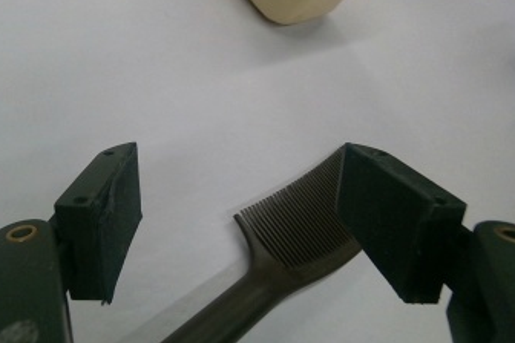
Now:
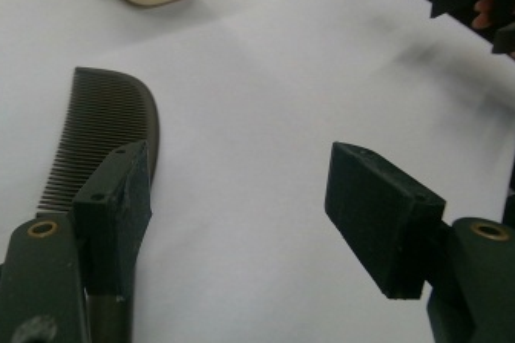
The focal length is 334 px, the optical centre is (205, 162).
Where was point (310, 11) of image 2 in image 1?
[442, 42]
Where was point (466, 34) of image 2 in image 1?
out of view
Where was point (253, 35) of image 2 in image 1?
[381, 67]
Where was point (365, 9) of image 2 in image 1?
[503, 45]
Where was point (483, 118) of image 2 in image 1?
out of view
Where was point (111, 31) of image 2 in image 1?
[246, 49]
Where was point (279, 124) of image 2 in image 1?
hidden
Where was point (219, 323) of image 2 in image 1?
out of view
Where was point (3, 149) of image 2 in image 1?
[149, 165]
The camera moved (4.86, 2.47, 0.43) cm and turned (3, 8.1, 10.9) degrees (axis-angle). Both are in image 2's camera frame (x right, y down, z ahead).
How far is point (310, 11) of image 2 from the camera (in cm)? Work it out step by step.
Same point in image 1: (442, 42)
Lens distortion: small
Corrected for the turn = (442, 42) rotated by (-3, -8.1, -10.9) degrees = (352, 36)
Disparity in x = 352 − 310 = 42 px
Pixels from centre = 352 − 205 = 147 px
Depth = (focal length × move right − pixels from centre × move ahead) / disparity = (334 × 4.86 − 147 × 0.43) / 42 = (1623.24 − 63.21) / 42 = 1560.03 / 42 = 37.1 cm
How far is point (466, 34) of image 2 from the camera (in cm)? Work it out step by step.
Same point in image 1: out of view, so can't triangulate
Depth ≈ 47.2 cm
